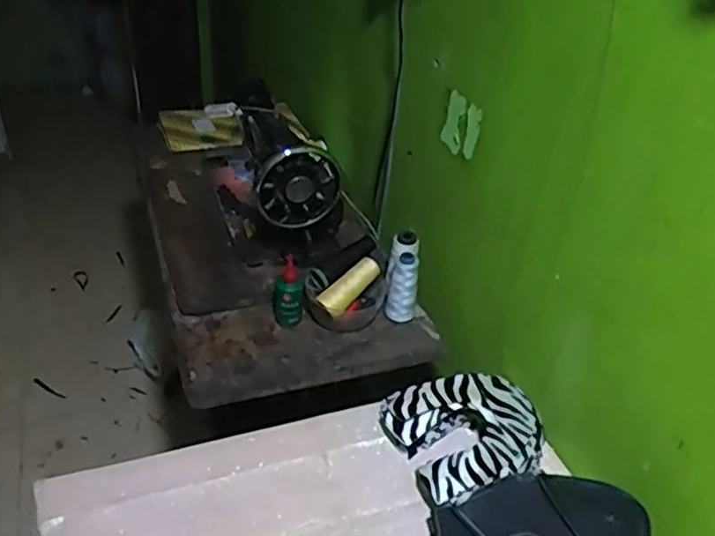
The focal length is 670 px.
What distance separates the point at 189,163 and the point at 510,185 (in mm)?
768

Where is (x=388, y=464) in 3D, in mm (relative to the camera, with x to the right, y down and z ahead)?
(38, 243, 833)

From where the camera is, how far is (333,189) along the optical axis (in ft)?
3.560

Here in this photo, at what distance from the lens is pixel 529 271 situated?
34.36 inches

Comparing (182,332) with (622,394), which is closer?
(622,394)

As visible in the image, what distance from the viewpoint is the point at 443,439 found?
2.855 ft

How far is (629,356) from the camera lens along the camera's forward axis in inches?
28.58

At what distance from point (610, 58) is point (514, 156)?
21.7 cm

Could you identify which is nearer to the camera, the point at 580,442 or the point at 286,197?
the point at 580,442

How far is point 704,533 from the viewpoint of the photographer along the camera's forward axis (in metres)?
0.656

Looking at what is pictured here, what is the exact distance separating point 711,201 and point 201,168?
105.2 centimetres

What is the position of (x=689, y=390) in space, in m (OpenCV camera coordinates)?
(0.315, 0.116, 0.658)

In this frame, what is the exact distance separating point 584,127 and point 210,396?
1.931ft

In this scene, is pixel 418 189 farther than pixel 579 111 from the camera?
Yes

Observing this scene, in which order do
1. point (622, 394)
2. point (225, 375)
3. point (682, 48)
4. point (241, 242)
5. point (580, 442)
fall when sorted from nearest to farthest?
point (682, 48)
point (622, 394)
point (580, 442)
point (225, 375)
point (241, 242)

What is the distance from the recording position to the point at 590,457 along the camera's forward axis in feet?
2.698

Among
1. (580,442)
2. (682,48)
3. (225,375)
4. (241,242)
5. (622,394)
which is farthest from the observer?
(241,242)

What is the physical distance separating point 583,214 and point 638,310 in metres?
0.128

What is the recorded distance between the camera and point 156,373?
6.319 feet

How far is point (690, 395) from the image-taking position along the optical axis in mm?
656

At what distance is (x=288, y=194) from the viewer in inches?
41.33

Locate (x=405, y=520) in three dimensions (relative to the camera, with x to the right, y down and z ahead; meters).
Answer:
(0.055, 0.292, 0.778)

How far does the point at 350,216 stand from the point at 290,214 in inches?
6.18
